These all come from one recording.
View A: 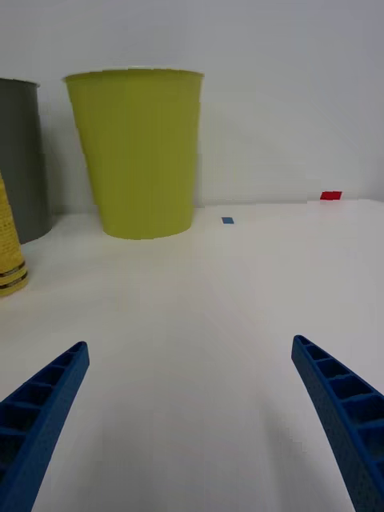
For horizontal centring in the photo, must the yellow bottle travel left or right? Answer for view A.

right

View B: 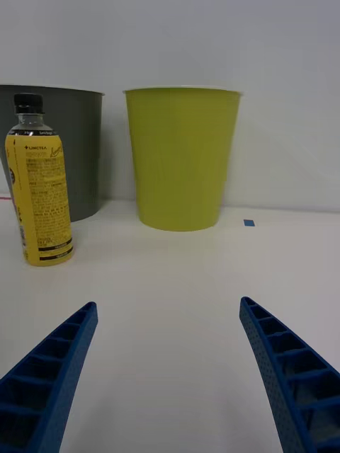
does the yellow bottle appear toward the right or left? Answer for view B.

left

